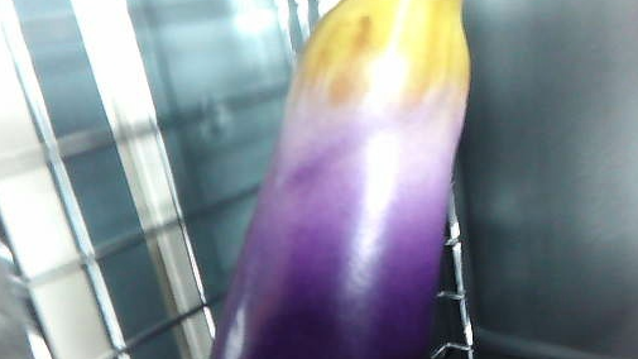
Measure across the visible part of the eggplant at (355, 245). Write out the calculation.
Actual size ~ 3.5 cm
Endpoints: (248, 233), (439, 255)
Apparent size = sqrt((439 - 248)**2 + (255 - 233)**2) = 192 px
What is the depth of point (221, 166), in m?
0.24
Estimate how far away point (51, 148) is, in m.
0.19
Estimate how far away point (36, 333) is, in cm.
19.1
